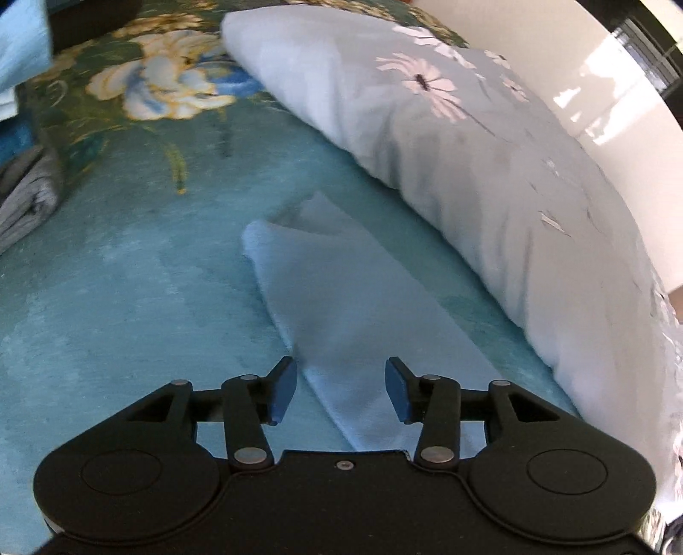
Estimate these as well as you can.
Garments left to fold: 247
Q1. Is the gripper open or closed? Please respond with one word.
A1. Open

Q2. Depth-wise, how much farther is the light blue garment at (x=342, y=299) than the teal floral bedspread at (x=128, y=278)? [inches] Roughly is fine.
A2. Around 2 in

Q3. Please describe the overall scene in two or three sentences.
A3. A black two-fingered gripper is positioned over a teal surface with a floral pattern, on which a light blue cloth lies. A pale, puffy item with a printed flower design extends along the right side, and a stack of folded fabrics is partly visible at the left edge. A glossy white surface appears in the upper right corner.

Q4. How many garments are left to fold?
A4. 247 garments

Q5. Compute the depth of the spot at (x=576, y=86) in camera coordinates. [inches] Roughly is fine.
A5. Around 34 in

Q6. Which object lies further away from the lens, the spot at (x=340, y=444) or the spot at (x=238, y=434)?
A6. The spot at (x=340, y=444)

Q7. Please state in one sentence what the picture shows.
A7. The picture shows a black gripper above a light blue cloth on a teal floral bedspread, beside a pale, puffy item with a flower print.

